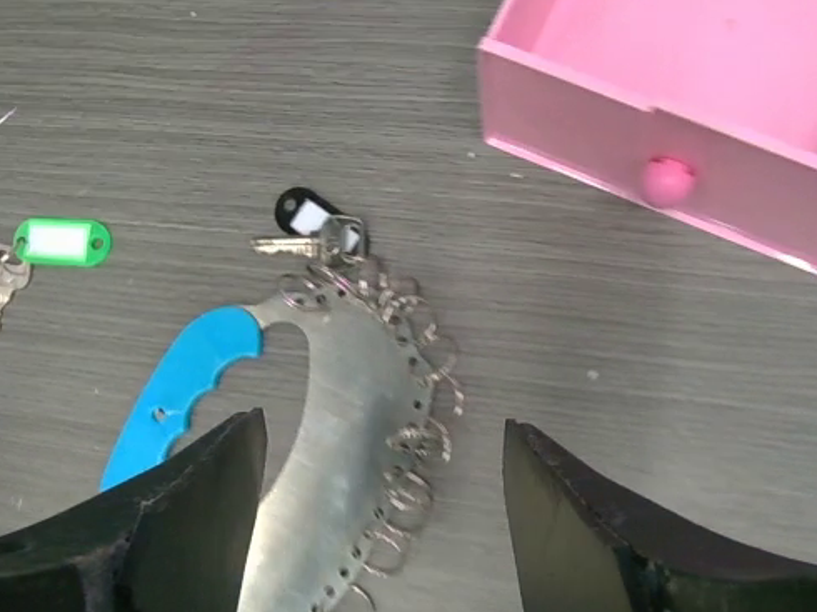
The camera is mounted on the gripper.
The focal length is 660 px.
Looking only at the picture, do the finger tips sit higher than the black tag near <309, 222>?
No.
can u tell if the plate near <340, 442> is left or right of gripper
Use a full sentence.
Relative to the gripper, the plate near <340, 442> is on the left.
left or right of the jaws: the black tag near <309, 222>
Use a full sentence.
In the photo, the black tag near <309, 222> is found to the left of the gripper.
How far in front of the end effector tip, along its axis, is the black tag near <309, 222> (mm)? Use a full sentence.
Projected onto the approach axis, the distance from the fingertips to the black tag near <309, 222> comes to 147 mm.
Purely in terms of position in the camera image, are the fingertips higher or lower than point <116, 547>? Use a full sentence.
The fingertips are higher in the camera image.
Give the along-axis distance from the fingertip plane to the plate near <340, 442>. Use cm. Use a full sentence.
Projected onto the approach axis, the distance from the fingertips to the plate near <340, 442> comes to 6.8 cm.
